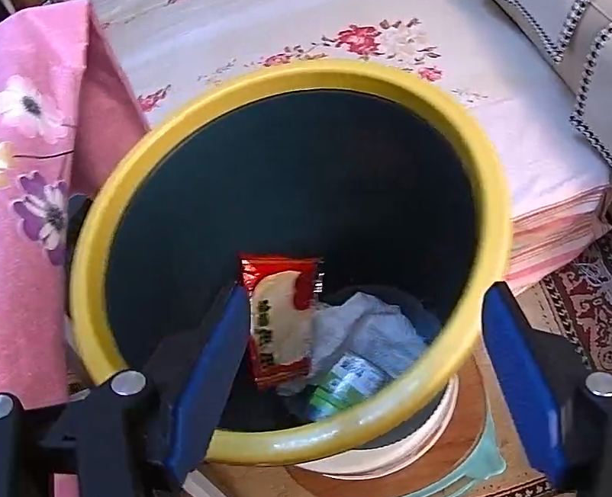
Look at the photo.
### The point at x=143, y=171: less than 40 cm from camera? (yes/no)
Yes

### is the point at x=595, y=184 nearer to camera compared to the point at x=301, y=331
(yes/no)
No

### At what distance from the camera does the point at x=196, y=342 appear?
About 9.5 cm

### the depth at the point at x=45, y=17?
About 37.8 cm

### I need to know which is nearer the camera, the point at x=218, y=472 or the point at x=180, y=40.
The point at x=218, y=472

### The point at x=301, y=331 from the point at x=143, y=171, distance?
About 20.1 cm

